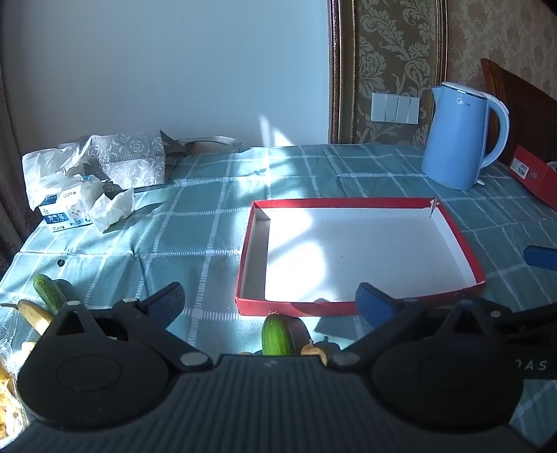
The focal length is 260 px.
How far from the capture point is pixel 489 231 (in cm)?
35.8

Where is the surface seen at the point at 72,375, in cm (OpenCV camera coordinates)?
(-4.9, 3.8, 4.2)

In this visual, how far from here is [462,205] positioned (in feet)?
1.41

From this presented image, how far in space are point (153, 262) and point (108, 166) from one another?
12.07 inches

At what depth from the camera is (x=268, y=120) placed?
2.539ft

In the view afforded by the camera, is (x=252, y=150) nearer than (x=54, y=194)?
No

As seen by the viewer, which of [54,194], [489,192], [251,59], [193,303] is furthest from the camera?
[251,59]

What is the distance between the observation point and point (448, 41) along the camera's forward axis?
1.733ft

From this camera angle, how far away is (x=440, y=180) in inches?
19.52

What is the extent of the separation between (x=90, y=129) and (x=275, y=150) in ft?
2.22

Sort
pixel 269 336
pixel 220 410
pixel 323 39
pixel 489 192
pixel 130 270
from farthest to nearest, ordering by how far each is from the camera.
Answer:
pixel 323 39 → pixel 489 192 → pixel 130 270 → pixel 269 336 → pixel 220 410

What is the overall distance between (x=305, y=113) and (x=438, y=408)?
0.81 meters

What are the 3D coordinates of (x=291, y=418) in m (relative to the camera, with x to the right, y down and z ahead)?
(0.004, 0.037, 0.039)

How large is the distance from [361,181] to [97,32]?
91.6 cm

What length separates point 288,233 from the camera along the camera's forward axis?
38.5 centimetres

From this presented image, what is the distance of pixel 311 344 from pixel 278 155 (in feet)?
1.58

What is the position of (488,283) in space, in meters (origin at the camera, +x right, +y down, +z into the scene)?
(0.321, 0.091, 0.272)

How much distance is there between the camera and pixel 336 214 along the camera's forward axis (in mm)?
403

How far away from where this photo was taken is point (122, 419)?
35mm

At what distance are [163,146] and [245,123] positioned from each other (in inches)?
13.69

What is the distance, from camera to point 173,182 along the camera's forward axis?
530mm

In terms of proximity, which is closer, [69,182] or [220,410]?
[220,410]

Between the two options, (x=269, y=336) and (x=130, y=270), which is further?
(x=130, y=270)
